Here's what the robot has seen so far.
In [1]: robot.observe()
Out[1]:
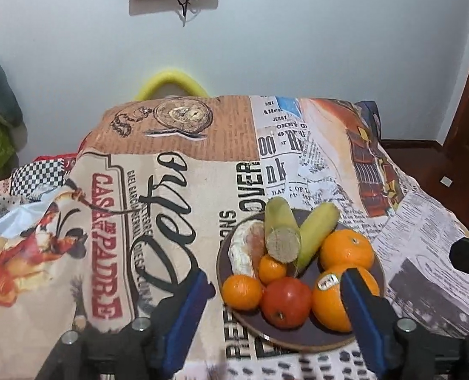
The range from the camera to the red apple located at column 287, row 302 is 0.208 metres.
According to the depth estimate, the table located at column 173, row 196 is 0.375 metres from the camera.
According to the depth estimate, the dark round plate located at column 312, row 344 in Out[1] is 0.201 metres from the camera.
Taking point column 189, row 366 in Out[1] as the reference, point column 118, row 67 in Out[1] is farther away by 0.890 metres.
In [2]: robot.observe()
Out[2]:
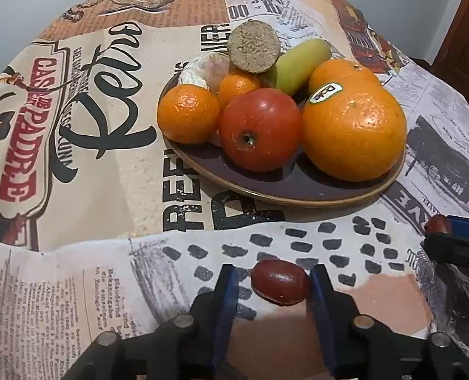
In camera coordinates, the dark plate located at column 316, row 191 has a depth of 0.146 metres.
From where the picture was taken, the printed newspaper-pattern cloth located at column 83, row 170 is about 0.165 metres away.
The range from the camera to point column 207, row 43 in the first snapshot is 1.115 metres.
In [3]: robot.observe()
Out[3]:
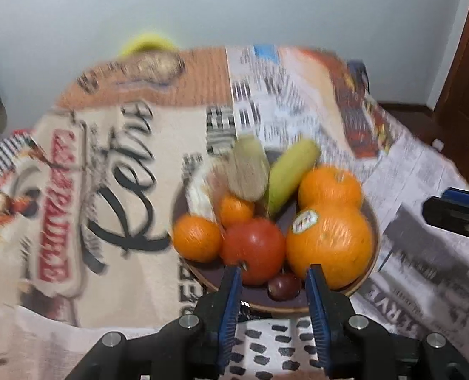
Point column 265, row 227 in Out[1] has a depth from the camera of 0.265 metres.
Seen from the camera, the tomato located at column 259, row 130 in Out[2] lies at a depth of 0.130 metres.
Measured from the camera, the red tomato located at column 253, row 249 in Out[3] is 0.171 metres away.
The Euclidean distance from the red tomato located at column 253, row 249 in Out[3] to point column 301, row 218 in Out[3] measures 0.042 metres.
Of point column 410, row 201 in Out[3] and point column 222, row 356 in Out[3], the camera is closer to point column 222, row 356 in Out[3].
